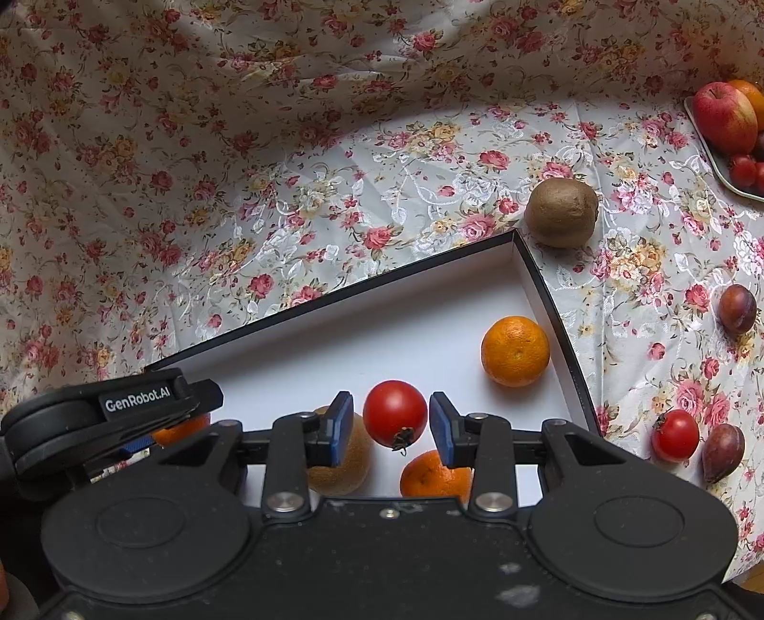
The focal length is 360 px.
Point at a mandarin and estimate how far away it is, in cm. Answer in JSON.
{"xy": [514, 350], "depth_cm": 19.0}
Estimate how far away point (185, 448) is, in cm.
7.1
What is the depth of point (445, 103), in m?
0.316
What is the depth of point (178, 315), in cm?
31.6
